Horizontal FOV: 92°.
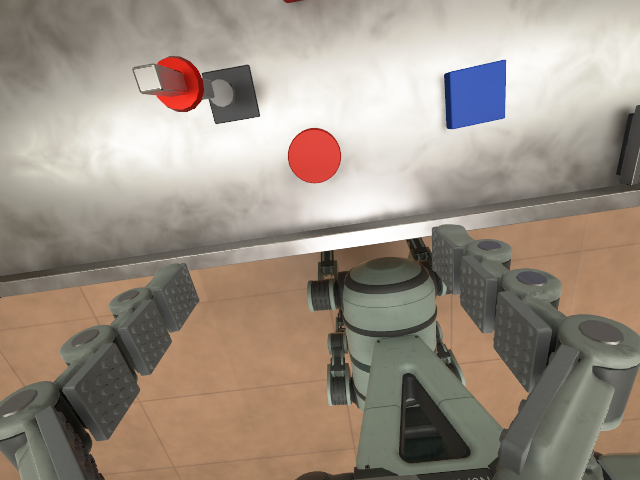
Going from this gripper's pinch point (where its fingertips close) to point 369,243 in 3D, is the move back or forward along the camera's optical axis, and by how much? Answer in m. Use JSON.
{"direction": "forward", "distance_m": 0.288}

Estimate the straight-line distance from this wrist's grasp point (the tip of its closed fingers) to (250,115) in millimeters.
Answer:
312

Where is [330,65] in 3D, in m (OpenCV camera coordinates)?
(0.013, -0.214, 0.379)

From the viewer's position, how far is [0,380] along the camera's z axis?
68.71 inches

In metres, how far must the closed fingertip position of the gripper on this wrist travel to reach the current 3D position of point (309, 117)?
0.31

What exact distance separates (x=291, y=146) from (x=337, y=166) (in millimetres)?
64

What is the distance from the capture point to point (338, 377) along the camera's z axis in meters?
1.06

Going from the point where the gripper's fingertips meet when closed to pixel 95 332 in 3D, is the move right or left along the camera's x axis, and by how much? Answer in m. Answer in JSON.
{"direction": "left", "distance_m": 0.069}

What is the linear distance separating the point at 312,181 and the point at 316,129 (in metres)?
0.07

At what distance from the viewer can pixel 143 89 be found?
200 millimetres

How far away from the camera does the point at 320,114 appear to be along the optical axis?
1.314 ft

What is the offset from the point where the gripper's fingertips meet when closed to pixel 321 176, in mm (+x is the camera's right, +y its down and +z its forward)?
(7, -96, 260)

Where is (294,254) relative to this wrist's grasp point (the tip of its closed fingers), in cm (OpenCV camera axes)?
(-3.2, 0.9, 29.4)

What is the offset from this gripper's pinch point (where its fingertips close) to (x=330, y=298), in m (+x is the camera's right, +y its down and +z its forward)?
(0.034, 0.150, 0.710)

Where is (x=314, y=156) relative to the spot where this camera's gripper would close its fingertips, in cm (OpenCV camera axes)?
(-0.2, -12.0, 25.0)

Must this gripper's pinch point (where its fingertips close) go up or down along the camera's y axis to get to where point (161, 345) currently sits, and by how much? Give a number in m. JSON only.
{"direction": "down", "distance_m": 0.029}

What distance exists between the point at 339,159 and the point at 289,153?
0.07 m

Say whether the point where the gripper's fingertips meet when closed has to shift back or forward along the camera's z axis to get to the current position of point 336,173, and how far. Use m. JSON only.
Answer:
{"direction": "forward", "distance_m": 0.280}

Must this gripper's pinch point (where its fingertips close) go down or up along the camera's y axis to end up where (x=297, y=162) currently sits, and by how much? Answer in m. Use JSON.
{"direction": "up", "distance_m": 0.113}

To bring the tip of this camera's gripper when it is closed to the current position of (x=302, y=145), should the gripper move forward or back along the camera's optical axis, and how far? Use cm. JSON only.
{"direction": "forward", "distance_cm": 24.5}
